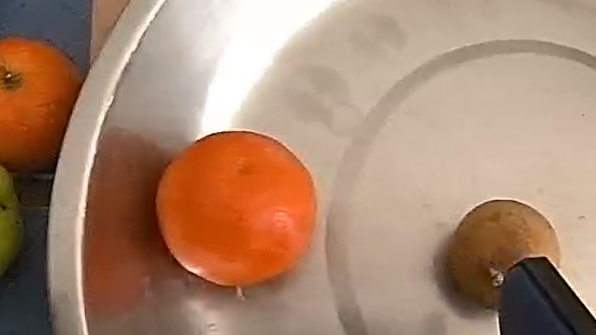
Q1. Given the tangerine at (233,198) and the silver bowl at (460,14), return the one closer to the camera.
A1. The tangerine is nearer the lens.

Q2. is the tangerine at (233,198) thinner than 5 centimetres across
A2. Yes.

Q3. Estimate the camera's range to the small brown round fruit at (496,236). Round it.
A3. 14 centimetres, roughly.

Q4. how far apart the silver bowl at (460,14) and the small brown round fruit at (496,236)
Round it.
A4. They're about 7 centimetres apart.

